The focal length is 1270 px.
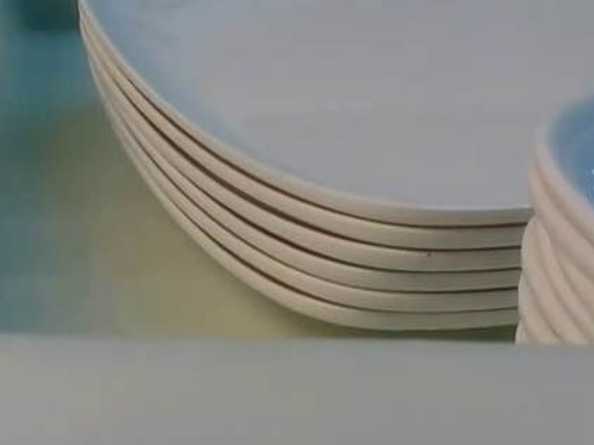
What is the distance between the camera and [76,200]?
0.465 meters

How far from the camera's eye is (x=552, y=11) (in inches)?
19.61

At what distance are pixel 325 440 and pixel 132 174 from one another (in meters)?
0.363

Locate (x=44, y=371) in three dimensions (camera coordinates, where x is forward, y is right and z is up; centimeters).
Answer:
(13.5, -2.7, -1.6)

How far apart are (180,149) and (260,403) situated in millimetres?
242

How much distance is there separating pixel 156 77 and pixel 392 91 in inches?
3.36

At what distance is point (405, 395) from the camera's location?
0.437 ft

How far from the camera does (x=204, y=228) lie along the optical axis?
37.1 cm

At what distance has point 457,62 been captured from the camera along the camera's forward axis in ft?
1.520

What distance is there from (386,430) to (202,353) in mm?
23

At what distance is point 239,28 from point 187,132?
138mm

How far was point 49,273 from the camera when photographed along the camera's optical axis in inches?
16.46

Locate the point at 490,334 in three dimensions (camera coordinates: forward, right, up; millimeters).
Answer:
(359, 54, -32)

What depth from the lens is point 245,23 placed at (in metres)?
0.498

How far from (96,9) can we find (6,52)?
0.161 m

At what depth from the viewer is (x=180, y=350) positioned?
5.45 inches

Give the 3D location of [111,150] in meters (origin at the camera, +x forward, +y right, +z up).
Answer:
(0.500, -0.073, 0.028)

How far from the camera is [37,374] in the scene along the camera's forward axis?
135 mm
